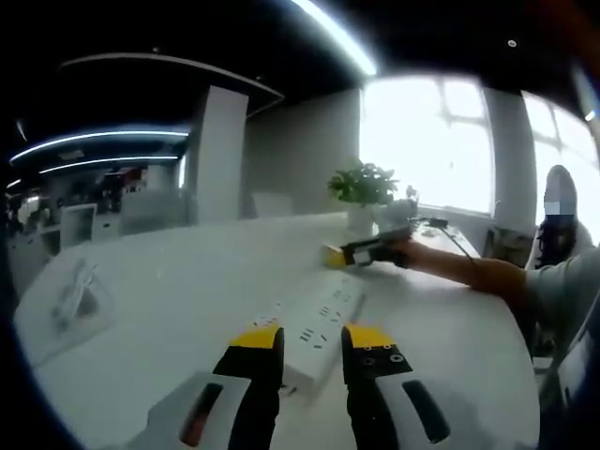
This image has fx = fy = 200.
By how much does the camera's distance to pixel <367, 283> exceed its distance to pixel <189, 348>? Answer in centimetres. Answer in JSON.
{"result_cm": 19}
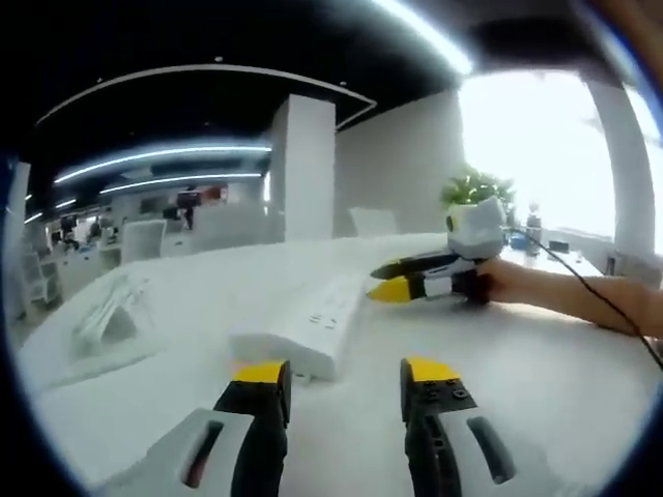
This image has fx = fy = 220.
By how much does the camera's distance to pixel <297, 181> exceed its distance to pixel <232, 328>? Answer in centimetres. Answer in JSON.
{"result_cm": 244}
